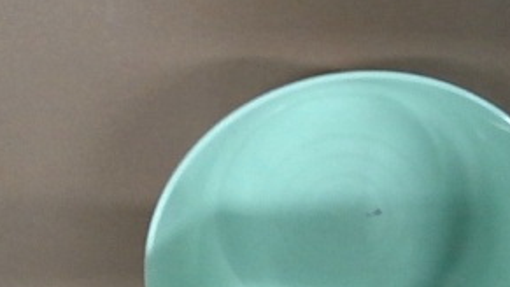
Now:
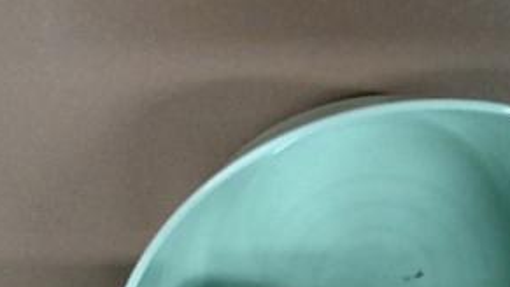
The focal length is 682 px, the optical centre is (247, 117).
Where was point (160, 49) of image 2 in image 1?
[191, 34]
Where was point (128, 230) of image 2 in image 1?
[161, 168]
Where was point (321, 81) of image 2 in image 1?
[309, 62]
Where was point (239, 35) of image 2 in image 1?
[249, 26]
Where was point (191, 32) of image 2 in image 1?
[215, 22]
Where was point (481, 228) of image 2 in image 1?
[425, 178]
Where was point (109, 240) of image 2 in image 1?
[147, 175]
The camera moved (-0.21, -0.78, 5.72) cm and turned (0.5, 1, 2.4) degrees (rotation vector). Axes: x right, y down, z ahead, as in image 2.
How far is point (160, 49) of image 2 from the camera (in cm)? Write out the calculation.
Same point in image 1: (191, 34)
Lens distortion: small
Corrected for the turn = (191, 34) rotated by (-0.5, -1, -2.4) degrees = (176, 43)
Shift in x = 176 - 160 = 16 px
Pixels from centre = 176 - 247 = -71 px
Depth = (focal length * move right - pixels from centre * move ahead) / shift = (682 * (-0.21) - (-71) * 5.72) / 16 = (-143.22 - (-406.12)) / 16 = 262.9 / 16 = 16.4 cm
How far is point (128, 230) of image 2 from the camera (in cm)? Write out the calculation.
Same point in image 1: (161, 168)
Lens distortion: small
Corrected for the turn = (161, 168) rotated by (-0.5, -1, -2.4) degrees = (151, 178)
Shift in y = 178 - 230 = -52 px
Pixels from centre = 178 - 117 = 61 px
Depth = (focal length * move down - pixels from centre * move ahead) / shift = (682 * (-0.78) - 61 * 5.72) / (-52) = (-531.96 - 348.92) / (-52) = -880.88 / (-52) = 16.9 cm
